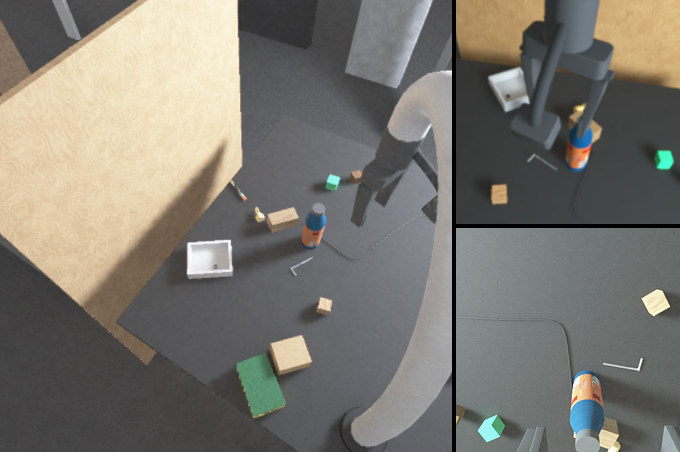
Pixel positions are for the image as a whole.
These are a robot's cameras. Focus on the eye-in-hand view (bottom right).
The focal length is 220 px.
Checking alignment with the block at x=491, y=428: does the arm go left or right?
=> I'd say left.
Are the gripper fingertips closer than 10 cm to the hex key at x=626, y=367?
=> No.
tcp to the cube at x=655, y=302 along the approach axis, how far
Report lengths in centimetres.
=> Something like 24.1 cm.
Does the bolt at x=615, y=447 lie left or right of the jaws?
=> Right, that's it.
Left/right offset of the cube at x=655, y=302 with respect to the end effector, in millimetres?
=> Approximately 99 mm to the right.
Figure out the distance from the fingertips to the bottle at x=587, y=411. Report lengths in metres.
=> Looks like 0.179 m.
